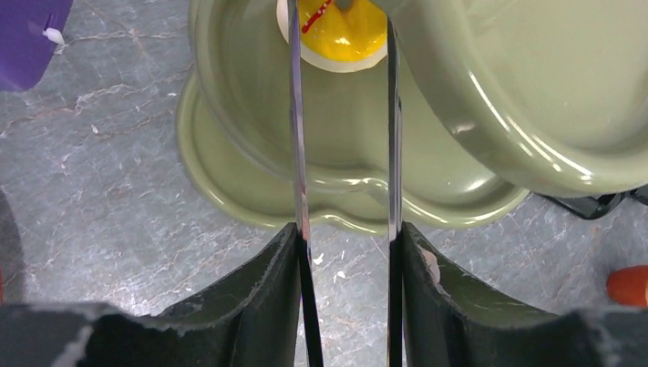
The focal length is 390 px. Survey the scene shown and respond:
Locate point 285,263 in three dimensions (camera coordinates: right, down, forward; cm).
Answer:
(-1.0, 2.1, 10.4)

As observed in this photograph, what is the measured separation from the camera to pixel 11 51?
0.830ft

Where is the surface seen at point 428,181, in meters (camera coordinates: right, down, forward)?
(0.059, -0.001, 0.216)

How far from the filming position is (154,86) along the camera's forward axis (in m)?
0.312

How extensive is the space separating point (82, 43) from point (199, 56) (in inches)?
6.54

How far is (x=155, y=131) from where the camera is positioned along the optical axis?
31.0cm

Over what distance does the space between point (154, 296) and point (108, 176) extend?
0.310ft

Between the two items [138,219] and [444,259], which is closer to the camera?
[444,259]

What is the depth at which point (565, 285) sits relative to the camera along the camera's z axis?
431mm

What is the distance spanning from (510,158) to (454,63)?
0.099 feet

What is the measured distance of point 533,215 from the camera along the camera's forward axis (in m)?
0.423

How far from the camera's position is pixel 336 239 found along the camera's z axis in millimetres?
349

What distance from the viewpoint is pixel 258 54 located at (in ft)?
0.645

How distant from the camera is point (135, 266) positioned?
0.982 ft

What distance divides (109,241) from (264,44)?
19.3cm

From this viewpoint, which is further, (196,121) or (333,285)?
(333,285)

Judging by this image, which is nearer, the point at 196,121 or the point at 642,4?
the point at 642,4

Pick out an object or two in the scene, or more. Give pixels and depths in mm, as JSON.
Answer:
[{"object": "purple pyramid", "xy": [8, 17], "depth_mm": 240}, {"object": "orange mug", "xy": [637, 286], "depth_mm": 412}, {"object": "olive-green stand", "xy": [528, 72], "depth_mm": 106}]
